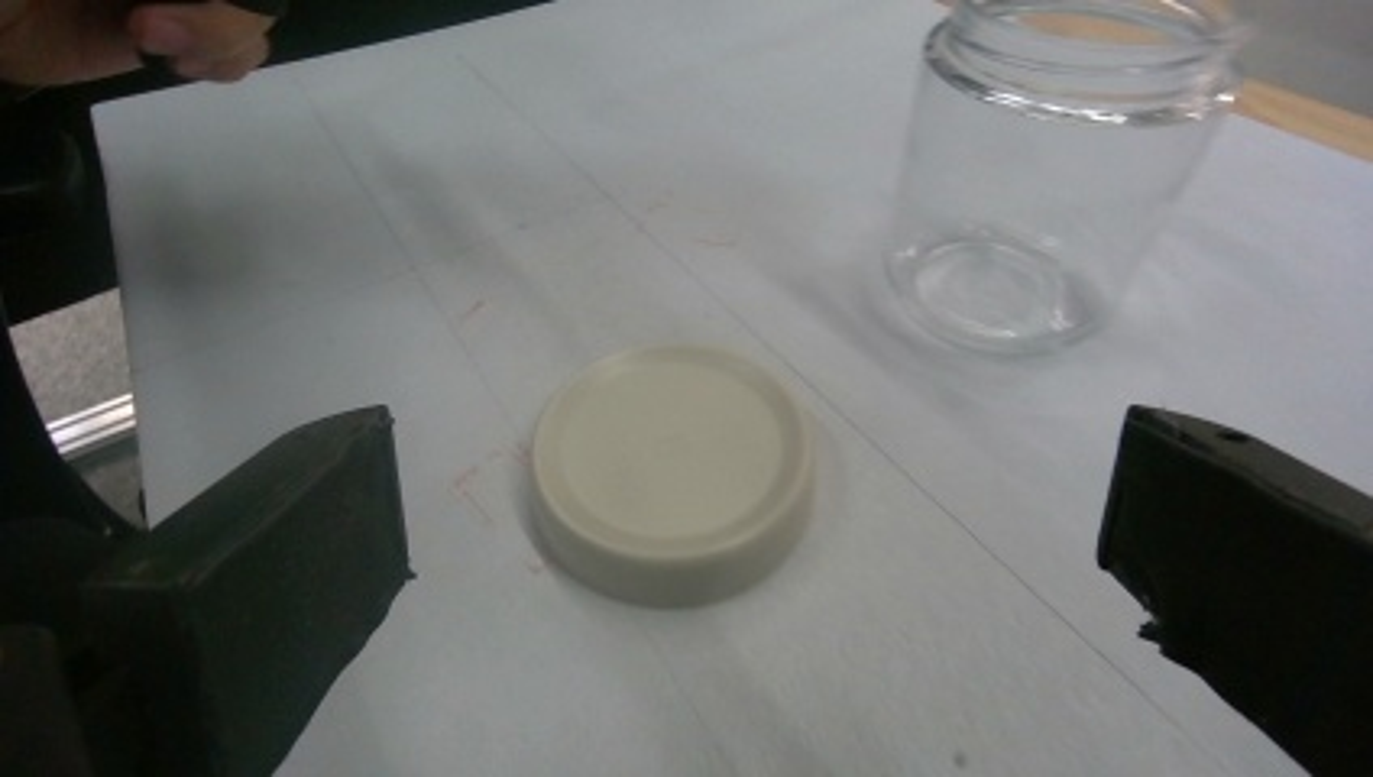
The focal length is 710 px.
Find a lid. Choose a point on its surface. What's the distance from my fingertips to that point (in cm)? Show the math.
Where the fingertips would meet: pixel (741, 429), depth: about 11.2 cm
Lid: pixel (675, 471), depth: about 20.2 cm
Forward = object depth - fingertip depth = 20.2 - 11.2 = 9.0 cm
Right of the fingertips: about -1.2 cm
Down from the fingertips: about 1.7 cm
Distance = sqrt(forward^2 + right^2 + down^2) = sqrt(9.0^2 + (-1.2)^2 + 1.7^2) = 9.2 cm
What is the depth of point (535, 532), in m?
0.207
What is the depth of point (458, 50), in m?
0.447
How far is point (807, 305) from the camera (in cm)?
27.3
